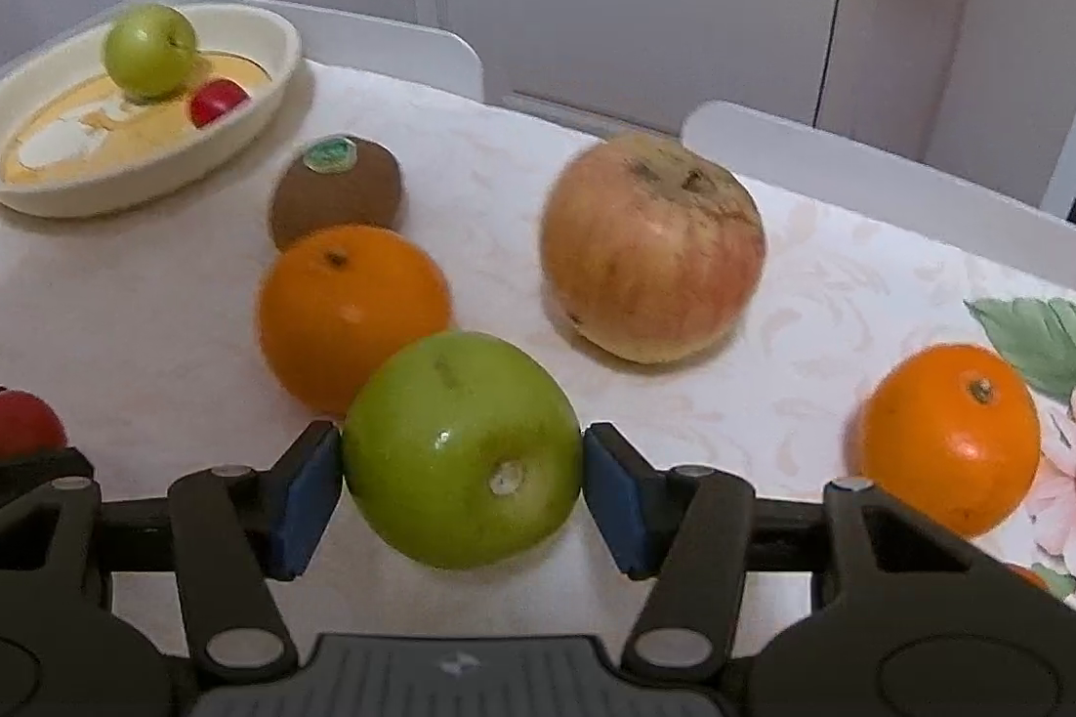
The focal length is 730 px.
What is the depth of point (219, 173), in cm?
33.8
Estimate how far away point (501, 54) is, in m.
1.42
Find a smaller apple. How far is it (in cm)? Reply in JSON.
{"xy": [215, 98], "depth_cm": 33.7}
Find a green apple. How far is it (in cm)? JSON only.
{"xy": [459, 438], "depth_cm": 12.2}
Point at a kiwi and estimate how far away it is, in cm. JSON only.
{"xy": [335, 182], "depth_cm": 26.3}
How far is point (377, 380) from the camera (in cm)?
13.7
